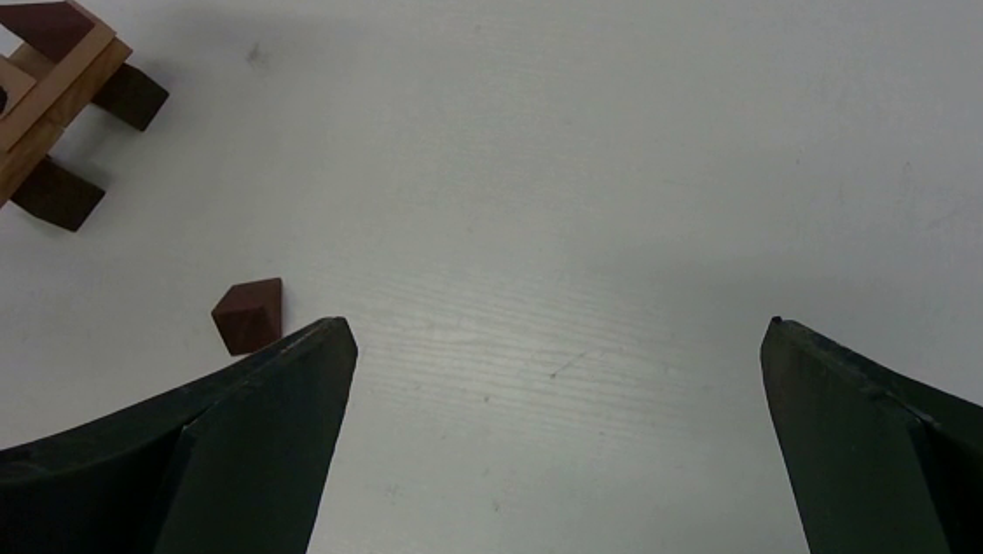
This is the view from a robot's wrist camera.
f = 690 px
Relative to the hand, does the brown cube near [250, 310] fall on the left or right?
left
Advance the TCP 20 cm along its approach direction: would it remain short of the brown cube near [250, 310]? Reply YES or NO.
NO.
